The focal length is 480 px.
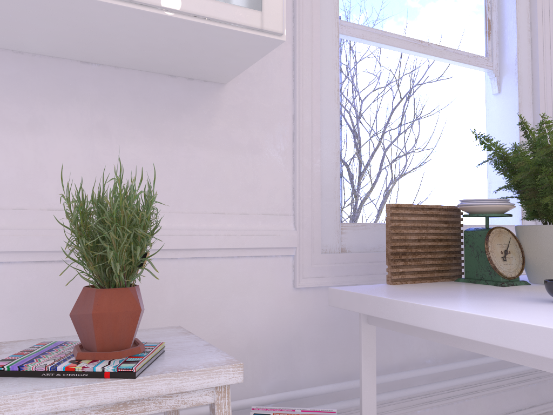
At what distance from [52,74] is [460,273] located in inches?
52.2

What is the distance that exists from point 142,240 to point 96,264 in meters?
0.10

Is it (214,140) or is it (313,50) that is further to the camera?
(313,50)

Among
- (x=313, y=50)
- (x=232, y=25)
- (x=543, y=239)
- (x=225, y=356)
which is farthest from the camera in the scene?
(x=313, y=50)

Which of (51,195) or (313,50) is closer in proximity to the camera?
(51,195)

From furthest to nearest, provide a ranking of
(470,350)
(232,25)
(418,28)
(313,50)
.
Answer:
(418,28), (313,50), (232,25), (470,350)

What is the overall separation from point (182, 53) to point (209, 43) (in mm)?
106

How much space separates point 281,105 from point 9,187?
0.84 m

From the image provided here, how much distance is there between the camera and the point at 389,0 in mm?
2038

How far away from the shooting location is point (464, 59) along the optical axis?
2.22 m

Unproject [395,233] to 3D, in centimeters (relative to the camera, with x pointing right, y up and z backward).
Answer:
(35, -8, -140)

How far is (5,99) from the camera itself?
1.22 metres

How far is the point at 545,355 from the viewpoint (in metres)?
0.77

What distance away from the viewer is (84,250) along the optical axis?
85 cm

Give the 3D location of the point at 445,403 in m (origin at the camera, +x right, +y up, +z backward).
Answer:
(0.66, -0.76, -1.86)

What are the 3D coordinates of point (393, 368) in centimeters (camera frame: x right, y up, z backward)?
(43, -59, -177)

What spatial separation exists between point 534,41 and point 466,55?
0.36m

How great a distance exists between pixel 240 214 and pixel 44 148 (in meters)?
0.58

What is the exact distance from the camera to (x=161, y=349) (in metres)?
0.92

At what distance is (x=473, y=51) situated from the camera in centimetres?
228

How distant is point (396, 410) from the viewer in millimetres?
1754

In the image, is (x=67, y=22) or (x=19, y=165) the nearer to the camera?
(x=67, y=22)

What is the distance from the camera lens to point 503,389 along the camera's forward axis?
2021 mm
